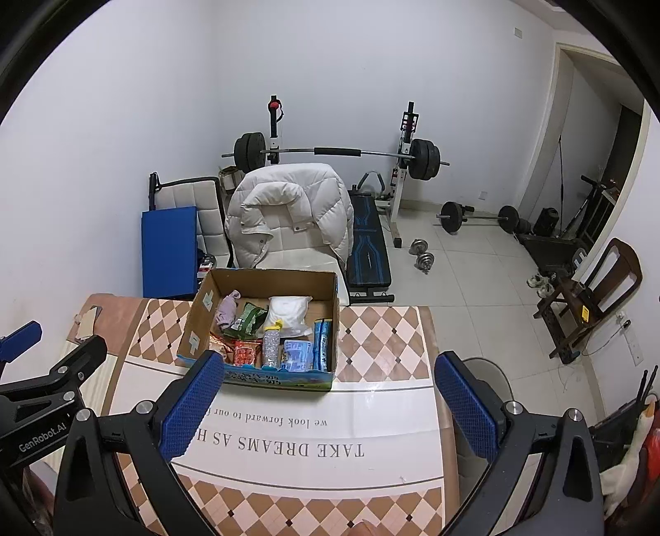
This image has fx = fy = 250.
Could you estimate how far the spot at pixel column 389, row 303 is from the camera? 155.8 centimetres
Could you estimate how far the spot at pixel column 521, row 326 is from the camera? 143.0 centimetres
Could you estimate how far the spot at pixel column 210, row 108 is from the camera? 138.3 centimetres
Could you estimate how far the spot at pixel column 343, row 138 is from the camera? 181.1 centimetres
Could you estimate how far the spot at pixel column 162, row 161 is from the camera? 102.8 centimetres
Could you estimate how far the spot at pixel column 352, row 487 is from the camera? 37.2 centimetres
